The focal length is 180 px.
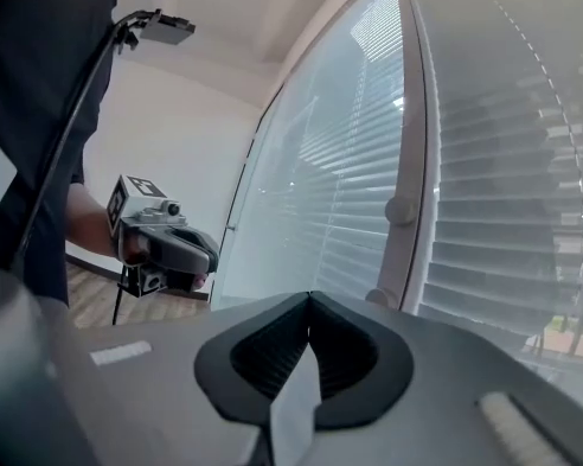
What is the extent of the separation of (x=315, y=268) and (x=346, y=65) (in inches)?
22.57

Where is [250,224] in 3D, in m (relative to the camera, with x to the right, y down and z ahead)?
(-0.199, -0.038, 0.868)

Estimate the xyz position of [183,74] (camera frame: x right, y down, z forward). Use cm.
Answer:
(-133.4, -176.2, 144.6)

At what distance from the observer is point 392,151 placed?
208mm

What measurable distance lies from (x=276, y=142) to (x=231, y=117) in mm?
1326

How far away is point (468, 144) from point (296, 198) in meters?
0.41

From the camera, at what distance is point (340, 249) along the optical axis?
0.29 meters

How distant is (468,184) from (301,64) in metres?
1.31

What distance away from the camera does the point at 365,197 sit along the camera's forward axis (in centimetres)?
25.2

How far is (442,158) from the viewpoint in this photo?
0.432ft

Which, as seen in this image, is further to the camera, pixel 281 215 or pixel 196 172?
pixel 196 172

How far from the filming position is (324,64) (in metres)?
0.53

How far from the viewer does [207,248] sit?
8.12 inches

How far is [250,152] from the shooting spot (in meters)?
1.69

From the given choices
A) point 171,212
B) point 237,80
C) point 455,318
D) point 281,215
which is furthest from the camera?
point 237,80

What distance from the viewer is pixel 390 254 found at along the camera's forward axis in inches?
6.62

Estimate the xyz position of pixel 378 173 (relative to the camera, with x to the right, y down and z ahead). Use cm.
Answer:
(12.7, -8.5, 23.2)

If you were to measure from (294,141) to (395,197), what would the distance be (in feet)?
1.79

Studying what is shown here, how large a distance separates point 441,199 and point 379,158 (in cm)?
13.1

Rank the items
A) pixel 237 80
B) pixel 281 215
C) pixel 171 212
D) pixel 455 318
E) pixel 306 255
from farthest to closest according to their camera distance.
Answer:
pixel 237 80
pixel 281 215
pixel 306 255
pixel 171 212
pixel 455 318

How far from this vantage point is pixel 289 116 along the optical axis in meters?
0.75

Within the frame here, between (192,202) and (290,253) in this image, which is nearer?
(290,253)
